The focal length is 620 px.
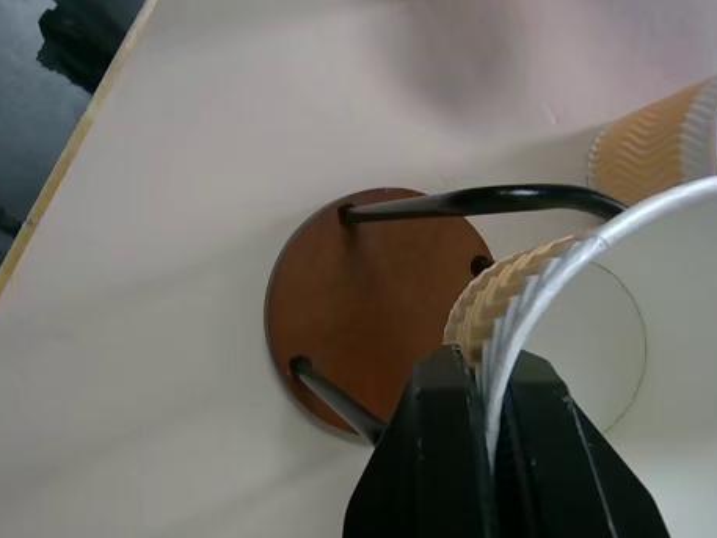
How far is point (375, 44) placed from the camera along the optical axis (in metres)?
0.271

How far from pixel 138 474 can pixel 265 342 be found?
71mm

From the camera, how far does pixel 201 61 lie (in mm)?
248

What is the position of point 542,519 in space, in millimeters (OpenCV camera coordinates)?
(18, 25, 59)

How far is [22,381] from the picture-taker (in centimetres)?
23.3

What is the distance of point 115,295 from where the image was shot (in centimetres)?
24.1

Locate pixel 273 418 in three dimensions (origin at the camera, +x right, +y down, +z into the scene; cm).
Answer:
(-3.5, 6.3, 26.2)

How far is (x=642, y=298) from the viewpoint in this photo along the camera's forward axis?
138mm

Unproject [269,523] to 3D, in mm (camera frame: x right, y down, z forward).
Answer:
(-38, 109, 264)

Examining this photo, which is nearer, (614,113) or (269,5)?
(269,5)

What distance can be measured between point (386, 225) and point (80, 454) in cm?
15.0

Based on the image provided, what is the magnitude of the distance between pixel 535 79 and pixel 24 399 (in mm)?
258

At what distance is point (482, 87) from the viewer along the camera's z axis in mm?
288

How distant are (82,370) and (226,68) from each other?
12.9 centimetres

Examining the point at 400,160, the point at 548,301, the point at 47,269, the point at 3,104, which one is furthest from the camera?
the point at 3,104

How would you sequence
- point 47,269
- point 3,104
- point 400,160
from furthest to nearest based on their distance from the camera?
point 3,104, point 400,160, point 47,269

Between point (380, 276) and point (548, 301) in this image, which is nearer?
point (548, 301)

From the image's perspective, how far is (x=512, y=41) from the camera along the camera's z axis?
11.52 inches

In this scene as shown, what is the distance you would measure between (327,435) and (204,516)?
60 millimetres

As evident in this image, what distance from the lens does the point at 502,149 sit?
29.3 centimetres

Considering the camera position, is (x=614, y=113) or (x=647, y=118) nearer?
(x=647, y=118)

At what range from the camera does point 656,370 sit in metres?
0.142

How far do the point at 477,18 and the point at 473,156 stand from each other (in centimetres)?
6.3
